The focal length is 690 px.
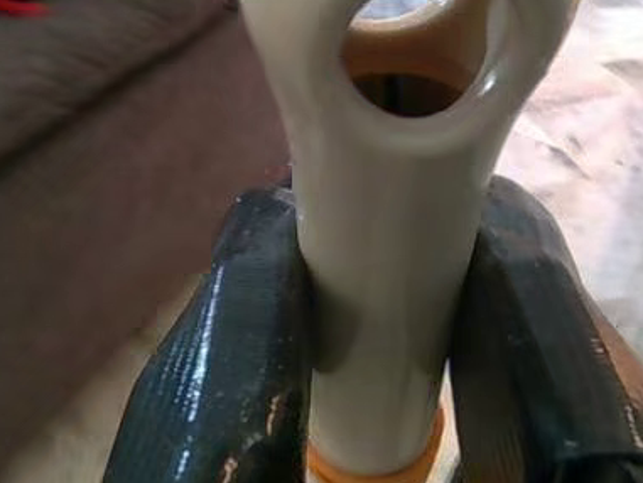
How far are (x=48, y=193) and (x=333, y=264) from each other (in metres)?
0.787

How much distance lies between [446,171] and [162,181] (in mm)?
873

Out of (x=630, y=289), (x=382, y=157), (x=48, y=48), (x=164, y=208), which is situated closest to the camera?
(x=382, y=157)

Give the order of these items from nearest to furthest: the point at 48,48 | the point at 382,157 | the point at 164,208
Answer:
1. the point at 382,157
2. the point at 48,48
3. the point at 164,208

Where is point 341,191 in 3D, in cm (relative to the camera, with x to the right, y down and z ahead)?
(0.2, -0.5, 6.9)

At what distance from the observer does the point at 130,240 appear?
0.899m

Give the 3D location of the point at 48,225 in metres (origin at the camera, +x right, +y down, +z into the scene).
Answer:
(-0.320, -0.019, 0.803)

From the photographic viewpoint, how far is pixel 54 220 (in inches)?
31.75

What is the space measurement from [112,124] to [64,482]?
1.551 ft

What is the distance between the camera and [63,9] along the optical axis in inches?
31.15

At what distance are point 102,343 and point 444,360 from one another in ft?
2.967

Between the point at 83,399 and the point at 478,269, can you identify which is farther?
the point at 83,399

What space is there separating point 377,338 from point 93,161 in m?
0.790

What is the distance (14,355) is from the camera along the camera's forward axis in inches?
32.14

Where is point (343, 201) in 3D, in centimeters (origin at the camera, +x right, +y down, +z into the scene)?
(0.2, -0.4, 7.0)

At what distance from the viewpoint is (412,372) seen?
9.0 centimetres

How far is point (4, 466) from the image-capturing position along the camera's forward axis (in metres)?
0.889

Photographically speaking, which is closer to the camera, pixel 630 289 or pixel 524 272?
pixel 524 272

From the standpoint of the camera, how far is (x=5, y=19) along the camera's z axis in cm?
77.2

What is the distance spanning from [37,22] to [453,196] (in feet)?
2.691

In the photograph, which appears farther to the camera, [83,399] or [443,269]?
[83,399]

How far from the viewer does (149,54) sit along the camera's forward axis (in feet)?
2.671

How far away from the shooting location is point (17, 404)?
841mm
